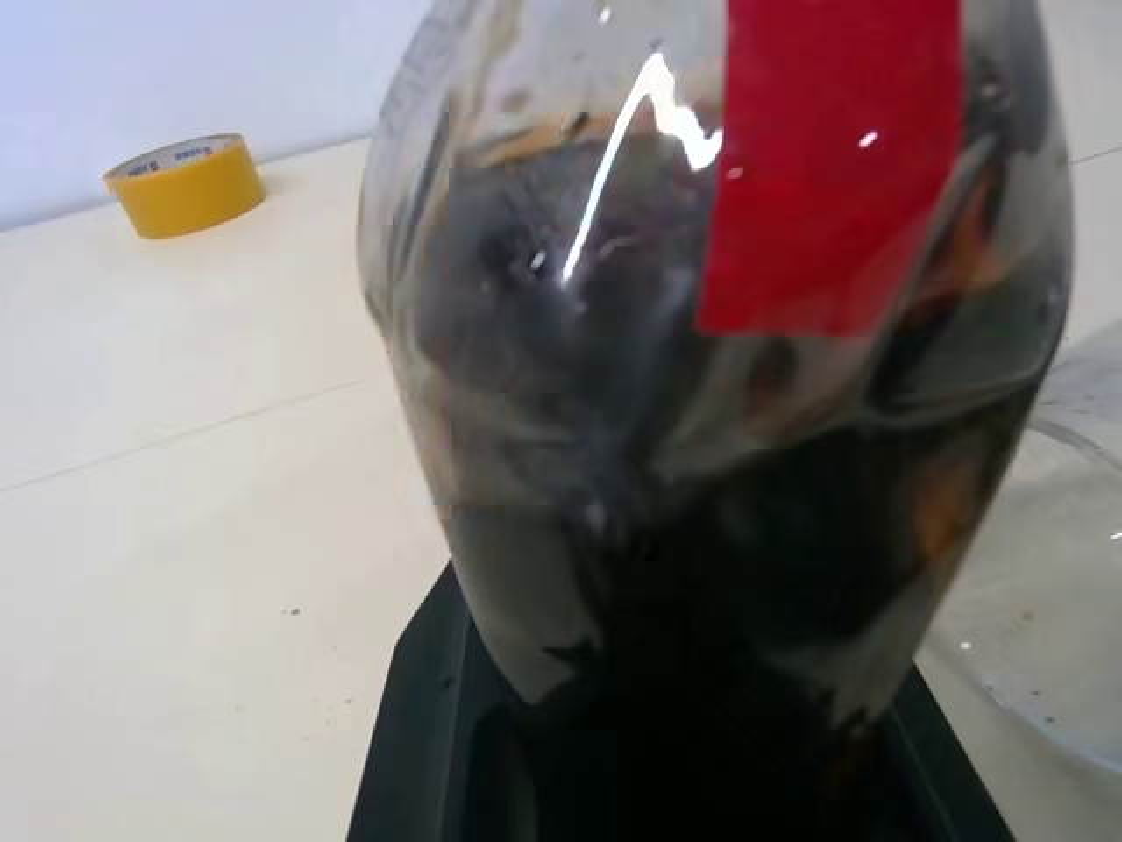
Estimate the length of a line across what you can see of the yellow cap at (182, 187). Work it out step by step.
Real span: about 8.3 cm
Endpoints: (125, 207), (253, 164)
Apparent span = sqrt((253 - 125)^2 + (207 - 164)^2) = 135 px
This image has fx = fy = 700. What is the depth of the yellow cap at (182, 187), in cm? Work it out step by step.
Depth = focal length * real span / apparent span = 700 * 8.3 / 135 = 43.0 cm
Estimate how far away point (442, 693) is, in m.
0.061
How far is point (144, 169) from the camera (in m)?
0.452
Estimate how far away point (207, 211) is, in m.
0.442
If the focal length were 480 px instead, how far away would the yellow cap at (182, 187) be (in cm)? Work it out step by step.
Depth = focal length * real span / apparent span = 480 * 8.3 / 135 = 29.5 cm
